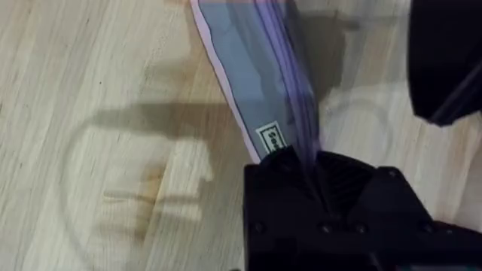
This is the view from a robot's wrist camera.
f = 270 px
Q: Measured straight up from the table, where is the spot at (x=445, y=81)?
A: roughly 181 mm
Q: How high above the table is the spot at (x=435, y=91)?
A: roughly 178 mm
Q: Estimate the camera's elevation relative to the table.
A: roughly 265 mm
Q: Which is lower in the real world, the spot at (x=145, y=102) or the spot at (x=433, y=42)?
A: the spot at (x=145, y=102)
